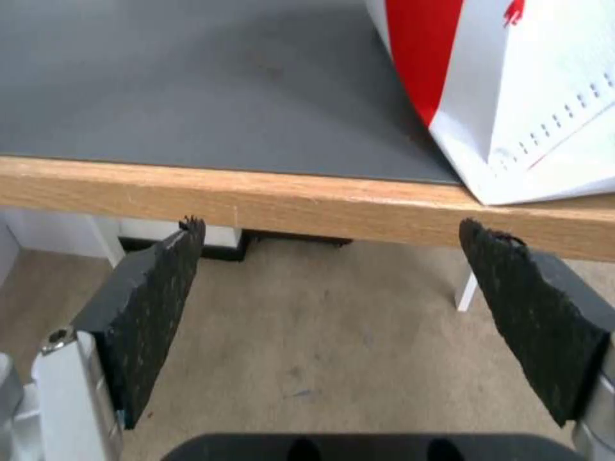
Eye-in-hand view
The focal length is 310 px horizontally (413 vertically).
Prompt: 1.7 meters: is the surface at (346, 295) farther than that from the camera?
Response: No.

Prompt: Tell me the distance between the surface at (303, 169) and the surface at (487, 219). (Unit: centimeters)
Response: Approx. 10.9 centimeters.

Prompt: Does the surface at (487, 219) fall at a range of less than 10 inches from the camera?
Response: Yes.

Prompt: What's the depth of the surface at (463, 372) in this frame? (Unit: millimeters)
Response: Approx. 945 millimeters.

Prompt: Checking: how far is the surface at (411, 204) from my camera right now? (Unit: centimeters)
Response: Approx. 17.6 centimeters.

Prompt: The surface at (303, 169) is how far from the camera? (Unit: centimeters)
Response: Approx. 19.9 centimeters.

